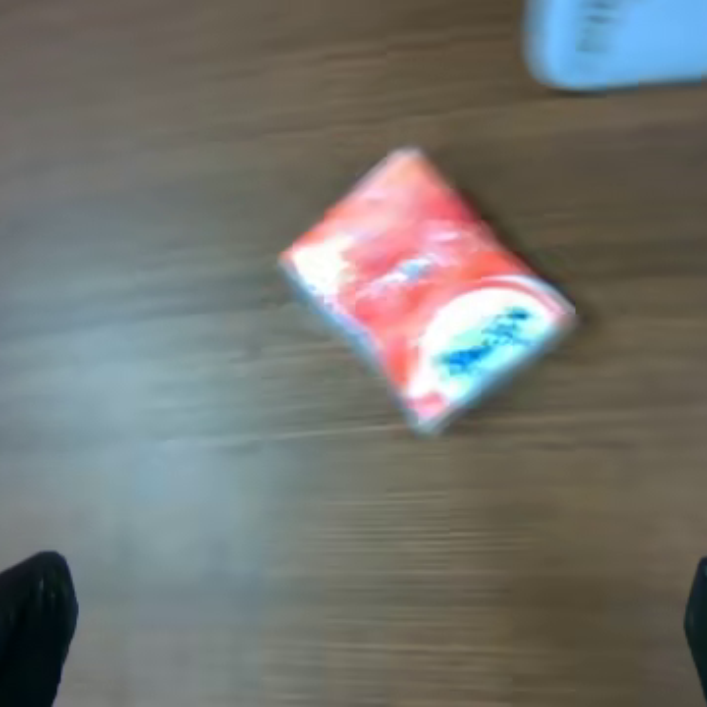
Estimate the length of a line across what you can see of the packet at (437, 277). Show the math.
Real size ≈ 5.4 cm
Opposite edges: (357, 347), (492, 230)
Size in the image = √((492 - 357)² + (347 - 230)²) = 179 px
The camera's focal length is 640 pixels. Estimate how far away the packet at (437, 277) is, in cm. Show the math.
Distance from the camera = focal length × real size / size in the image = 640 × 5.4 / 179 = 19.3 cm
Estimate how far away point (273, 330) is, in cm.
22.8
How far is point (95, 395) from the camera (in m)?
0.236
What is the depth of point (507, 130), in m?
0.226
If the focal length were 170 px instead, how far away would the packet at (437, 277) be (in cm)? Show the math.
Distance from the camera = focal length × real size / size in the image = 170 × 5.4 / 179 = 5.1 cm
